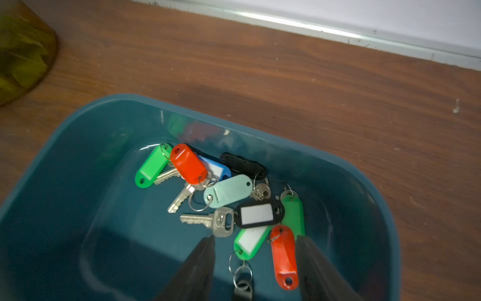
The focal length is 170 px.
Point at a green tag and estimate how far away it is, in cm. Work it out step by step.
Position in the image: (251, 241)
Edge pixels: (240, 231), (260, 246)
Apparent size = sqrt((260 - 240)^2 + (246 - 231)^2) = 25 px
Real size: about 2.3 cm
Distance = focal length * real size / apparent size = 170 * 2.3 / 25 = 15.6 cm
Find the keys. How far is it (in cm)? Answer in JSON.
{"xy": [220, 224], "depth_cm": 16.9}
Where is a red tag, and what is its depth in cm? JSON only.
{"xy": [283, 256], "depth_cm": 15.3}
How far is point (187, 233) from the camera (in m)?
0.169
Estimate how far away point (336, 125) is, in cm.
21.1
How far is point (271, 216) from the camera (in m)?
0.163
